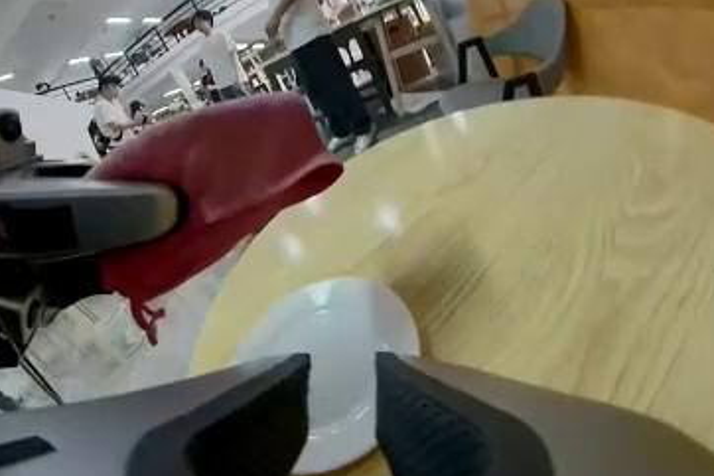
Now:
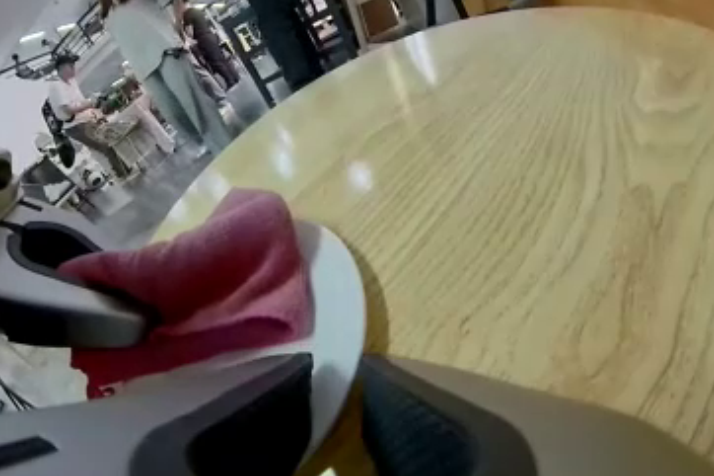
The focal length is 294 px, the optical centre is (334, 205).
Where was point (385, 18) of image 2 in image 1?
[418, 69]
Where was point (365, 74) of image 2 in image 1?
[405, 150]
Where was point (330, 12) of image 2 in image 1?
[366, 63]
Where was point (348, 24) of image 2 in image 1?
[382, 75]
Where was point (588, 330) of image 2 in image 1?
[553, 373]
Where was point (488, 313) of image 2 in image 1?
[488, 358]
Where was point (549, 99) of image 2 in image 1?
[553, 195]
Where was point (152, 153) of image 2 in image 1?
hidden
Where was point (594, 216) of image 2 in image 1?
[570, 295]
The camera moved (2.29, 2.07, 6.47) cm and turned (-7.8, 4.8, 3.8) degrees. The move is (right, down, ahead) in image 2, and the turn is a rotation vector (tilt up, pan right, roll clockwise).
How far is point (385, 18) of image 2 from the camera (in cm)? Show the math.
In image 1: (418, 69)
Lens distortion: too large to triangulate
Depth by eye: about 280.1 cm
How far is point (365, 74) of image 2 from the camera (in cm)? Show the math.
In image 1: (405, 150)
Lens distortion: too large to triangulate
Depth by eye: about 35.0 cm
